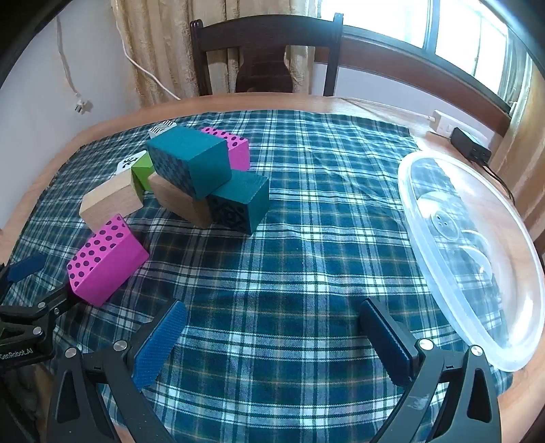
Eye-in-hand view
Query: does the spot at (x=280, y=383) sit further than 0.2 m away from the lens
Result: Nope.
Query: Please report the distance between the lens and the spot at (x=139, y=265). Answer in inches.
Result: Around 4.9 in.
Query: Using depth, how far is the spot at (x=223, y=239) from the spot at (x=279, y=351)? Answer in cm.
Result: Around 8.2 cm.
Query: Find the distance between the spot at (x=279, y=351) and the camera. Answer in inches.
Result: Around 3.9 in.
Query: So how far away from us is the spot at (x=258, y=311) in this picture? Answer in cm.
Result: Around 11.2 cm.
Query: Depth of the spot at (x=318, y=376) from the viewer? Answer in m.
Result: Around 0.091 m.
